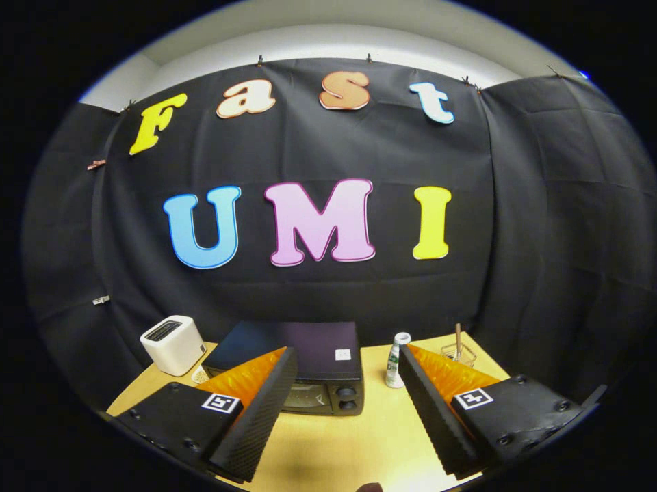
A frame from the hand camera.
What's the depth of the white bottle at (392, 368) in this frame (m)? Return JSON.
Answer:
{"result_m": 0.455}
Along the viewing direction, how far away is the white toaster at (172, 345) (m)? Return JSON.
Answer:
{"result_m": 0.486}
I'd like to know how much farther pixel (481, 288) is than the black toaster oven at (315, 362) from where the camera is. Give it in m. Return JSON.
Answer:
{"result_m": 0.472}
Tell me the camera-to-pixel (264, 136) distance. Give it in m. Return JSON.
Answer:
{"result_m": 0.694}
